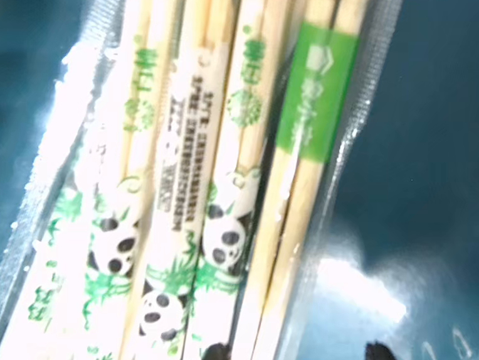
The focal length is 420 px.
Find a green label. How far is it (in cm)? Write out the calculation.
Pixel: (322, 63)
Edge pixels: (300, 155), (331, 29)
Apparent size = sqrt((331 - 300)**2 + (155 - 29)**2) = 130 px
Actual size ~ 2.6 cm
Depth = focal length * actual size / apparent size = 420 * 2.6 / 130 = 8.4 cm
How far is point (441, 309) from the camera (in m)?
0.109
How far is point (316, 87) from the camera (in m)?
0.087
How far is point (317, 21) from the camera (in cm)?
8.4
